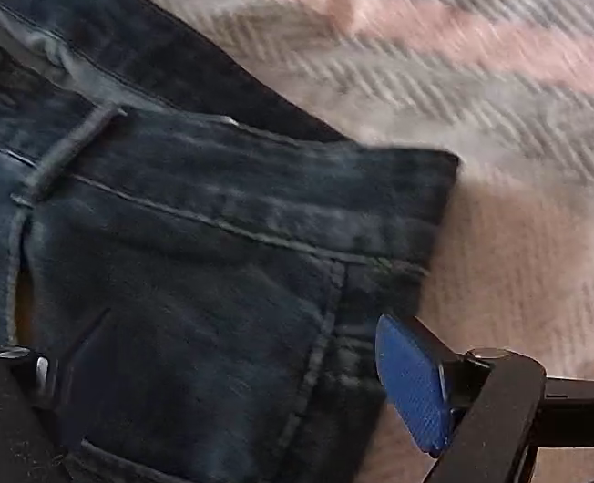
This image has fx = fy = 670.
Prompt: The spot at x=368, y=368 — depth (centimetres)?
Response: 19.5 centimetres.

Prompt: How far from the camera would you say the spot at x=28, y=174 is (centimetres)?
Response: 24.5 centimetres.

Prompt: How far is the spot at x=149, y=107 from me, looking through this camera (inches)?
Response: 10.2 inches.

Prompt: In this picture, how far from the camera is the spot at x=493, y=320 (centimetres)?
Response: 20.3 centimetres.

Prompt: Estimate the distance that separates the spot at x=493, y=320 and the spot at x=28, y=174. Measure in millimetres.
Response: 175 millimetres.

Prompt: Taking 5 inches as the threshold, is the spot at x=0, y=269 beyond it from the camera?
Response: Yes.

